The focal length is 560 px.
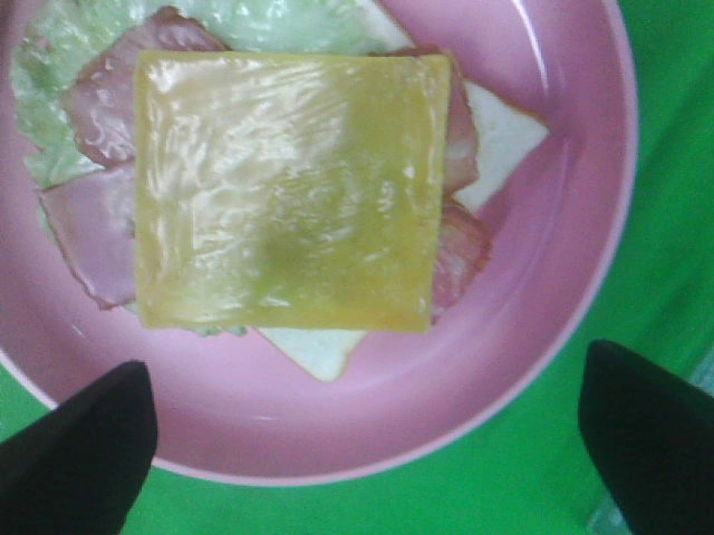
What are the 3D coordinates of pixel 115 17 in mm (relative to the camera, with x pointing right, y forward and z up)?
(-67, 157, 64)

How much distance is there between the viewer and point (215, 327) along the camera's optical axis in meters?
0.17

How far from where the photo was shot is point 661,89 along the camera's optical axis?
18.8 cm

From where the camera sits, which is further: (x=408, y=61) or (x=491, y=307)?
(x=491, y=307)

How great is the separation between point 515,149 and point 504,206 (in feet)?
0.09

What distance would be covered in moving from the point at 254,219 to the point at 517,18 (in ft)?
0.33

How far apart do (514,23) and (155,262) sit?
13.0 centimetres

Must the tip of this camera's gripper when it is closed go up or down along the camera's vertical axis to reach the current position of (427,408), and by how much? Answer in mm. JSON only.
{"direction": "down", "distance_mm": 25}

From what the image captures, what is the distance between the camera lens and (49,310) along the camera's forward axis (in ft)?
0.61

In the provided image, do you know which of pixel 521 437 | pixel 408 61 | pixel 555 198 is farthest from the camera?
pixel 521 437

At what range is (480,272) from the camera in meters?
0.20

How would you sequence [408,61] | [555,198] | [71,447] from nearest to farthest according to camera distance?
[71,447], [408,61], [555,198]

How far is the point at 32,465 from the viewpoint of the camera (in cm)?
7.9

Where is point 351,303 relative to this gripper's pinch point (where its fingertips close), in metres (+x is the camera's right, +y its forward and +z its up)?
(-0.002, 0.044, 0.014)

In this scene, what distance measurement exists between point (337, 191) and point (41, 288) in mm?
107

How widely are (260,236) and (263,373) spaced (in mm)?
64

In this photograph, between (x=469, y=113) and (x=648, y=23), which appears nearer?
(x=469, y=113)

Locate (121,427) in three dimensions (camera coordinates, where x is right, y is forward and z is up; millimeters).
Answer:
(-44, 104, -34)

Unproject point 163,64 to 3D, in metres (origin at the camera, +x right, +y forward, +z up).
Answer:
(-0.052, 0.152, 0.049)

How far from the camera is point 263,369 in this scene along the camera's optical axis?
0.664 ft

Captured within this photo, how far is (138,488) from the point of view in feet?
0.37

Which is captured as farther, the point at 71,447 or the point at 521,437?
the point at 521,437

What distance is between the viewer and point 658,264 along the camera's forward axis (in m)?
0.20

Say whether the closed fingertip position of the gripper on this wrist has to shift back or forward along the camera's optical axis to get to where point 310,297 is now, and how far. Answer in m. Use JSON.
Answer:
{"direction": "forward", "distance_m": 0.044}

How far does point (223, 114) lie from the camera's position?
0.508ft

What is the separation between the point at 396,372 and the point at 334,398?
0.03 meters

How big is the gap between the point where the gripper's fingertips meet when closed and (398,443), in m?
0.08
